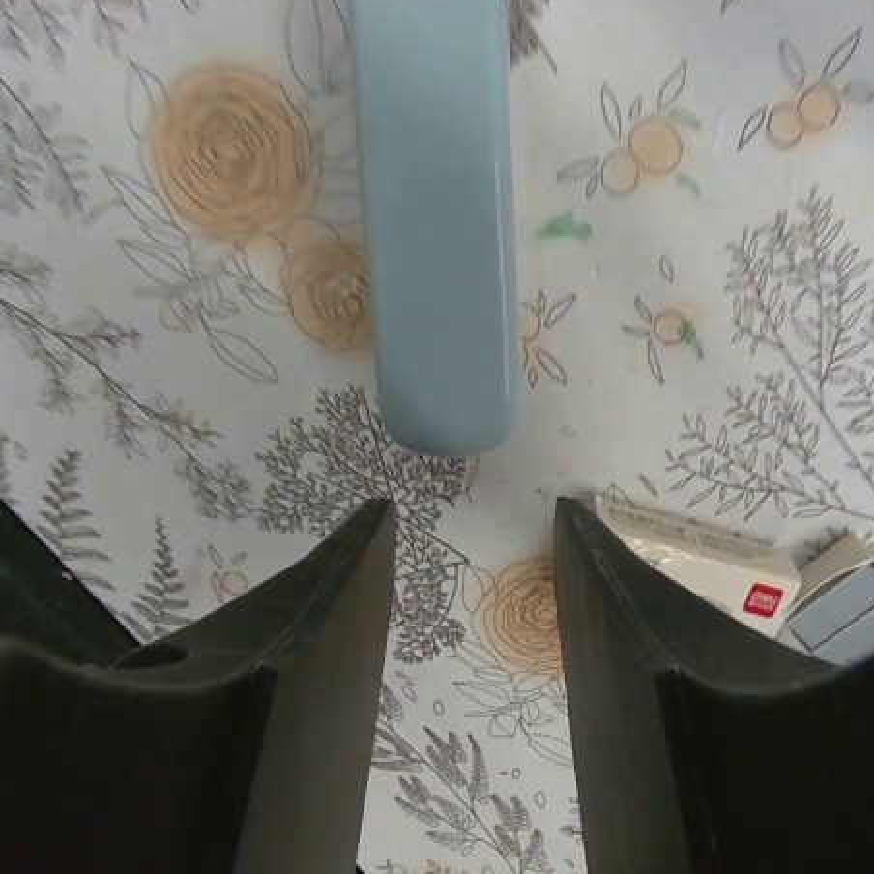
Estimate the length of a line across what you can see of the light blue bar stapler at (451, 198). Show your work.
Physical size ≈ 2.6 cm
Edges: (363, 203), (512, 195)
Size in pixels = √((512 - 363)² + (203 - 195)²) = 149 px
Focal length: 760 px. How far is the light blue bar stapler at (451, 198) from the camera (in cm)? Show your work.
Distance from the camera = focal length × physical size / size in pixels = 760 × 2.6 / 149 = 13.3 cm
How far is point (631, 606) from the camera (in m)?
0.090
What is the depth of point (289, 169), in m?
0.177
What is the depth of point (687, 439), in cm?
19.7
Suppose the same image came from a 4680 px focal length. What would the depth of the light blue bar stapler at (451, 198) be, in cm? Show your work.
Distance from the camera = focal length × physical size / size in pixels = 4680 × 2.6 / 149 = 81.7 cm
